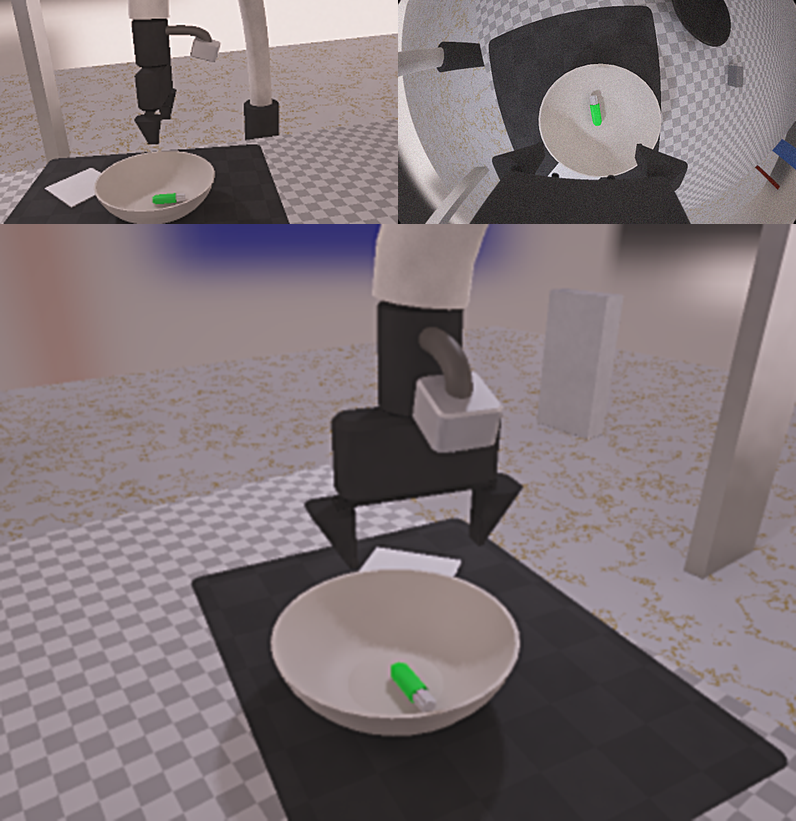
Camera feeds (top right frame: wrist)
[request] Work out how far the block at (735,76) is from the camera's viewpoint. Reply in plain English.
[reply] The range from the camera to the block at (735,76) is 194 mm.
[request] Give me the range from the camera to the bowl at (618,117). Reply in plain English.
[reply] The camera depth at the bowl at (618,117) is 251 mm.
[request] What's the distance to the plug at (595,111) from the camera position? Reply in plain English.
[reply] The camera is separated from the plug at (595,111) by 234 mm.
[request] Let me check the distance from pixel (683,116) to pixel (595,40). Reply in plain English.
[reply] The estimated distance from pixel (595,40) to pixel (683,116) is 227 mm.
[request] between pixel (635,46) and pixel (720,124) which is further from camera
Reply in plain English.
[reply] In terms of distance to the camera, between pixel (635,46) and pixel (720,124) the larger belongs to pixel (720,124).
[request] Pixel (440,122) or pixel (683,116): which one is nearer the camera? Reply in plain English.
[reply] The nearer to the camera, of pixel (440,122) and pixel (683,116), is pixel (683,116).
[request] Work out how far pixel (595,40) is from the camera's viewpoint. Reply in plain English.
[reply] The camera is separated from pixel (595,40) by 214 mm.
